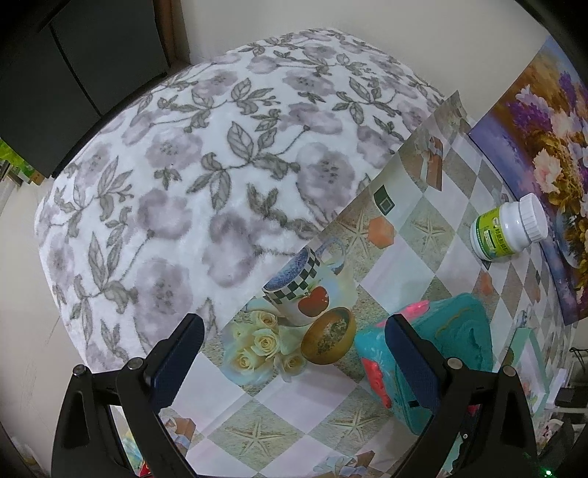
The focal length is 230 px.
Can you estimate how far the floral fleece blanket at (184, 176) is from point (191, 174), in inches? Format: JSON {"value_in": 0.3}
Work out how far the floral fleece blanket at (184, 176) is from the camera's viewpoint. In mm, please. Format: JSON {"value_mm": 192}
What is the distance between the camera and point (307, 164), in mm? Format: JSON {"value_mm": 207}
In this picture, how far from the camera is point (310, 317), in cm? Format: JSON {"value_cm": 17.4}
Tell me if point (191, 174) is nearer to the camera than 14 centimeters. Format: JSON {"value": false}
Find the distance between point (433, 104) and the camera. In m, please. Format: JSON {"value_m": 0.269}
